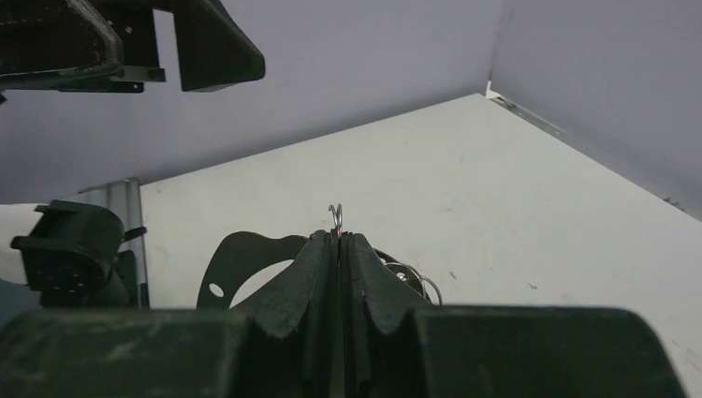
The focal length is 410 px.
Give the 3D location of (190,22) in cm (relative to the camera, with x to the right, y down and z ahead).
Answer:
(-9.4, -10.4, 23.5)

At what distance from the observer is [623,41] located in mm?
617

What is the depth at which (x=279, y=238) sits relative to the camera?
564 millimetres

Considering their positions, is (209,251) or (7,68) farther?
(209,251)

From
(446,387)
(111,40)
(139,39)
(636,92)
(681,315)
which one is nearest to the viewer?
(446,387)

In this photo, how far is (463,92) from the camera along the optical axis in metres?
0.900

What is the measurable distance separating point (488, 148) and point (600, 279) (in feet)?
0.999

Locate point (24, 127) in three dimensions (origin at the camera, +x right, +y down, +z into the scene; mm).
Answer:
(-470, -103, 573)

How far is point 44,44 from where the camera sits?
0.166m

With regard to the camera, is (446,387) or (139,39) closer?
(446,387)

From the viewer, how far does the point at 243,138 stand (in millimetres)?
732

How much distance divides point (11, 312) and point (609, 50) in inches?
36.12

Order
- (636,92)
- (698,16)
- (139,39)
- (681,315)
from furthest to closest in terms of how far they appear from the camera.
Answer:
(636,92) > (698,16) > (681,315) > (139,39)

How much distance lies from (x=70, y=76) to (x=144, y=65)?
3.49 inches

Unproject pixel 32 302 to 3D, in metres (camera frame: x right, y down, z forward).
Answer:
(-0.390, 0.127, 0.490)

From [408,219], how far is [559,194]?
0.237m

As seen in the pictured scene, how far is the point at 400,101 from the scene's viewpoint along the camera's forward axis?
839 mm

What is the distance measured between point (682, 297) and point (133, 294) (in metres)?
0.635

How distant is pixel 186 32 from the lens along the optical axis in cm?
23.8

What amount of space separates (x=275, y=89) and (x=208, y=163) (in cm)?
18.0

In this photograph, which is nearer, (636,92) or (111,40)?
(111,40)

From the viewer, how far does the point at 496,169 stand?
669 millimetres

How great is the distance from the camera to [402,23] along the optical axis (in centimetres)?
73.7
